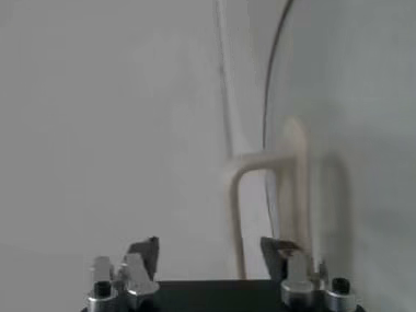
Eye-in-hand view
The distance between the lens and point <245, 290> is 6.6 inches.
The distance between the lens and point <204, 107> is 20.5 inches.
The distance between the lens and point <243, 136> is 17.6 inches.
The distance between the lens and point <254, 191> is 16.8 inches.
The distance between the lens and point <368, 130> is 6.9 inches.
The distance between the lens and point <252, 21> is 13.7 inches.
